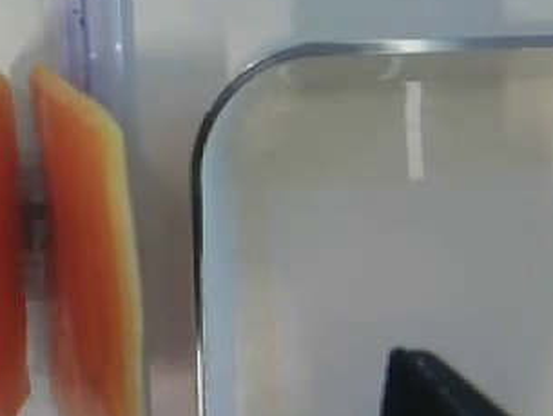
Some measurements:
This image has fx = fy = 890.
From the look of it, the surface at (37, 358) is 23 cm from the camera.
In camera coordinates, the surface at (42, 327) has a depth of 23 cm.
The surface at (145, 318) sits 23 cm from the camera.
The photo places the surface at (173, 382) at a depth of 24 cm.
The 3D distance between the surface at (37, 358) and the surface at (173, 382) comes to 4 cm.
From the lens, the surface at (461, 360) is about 24 cm away.
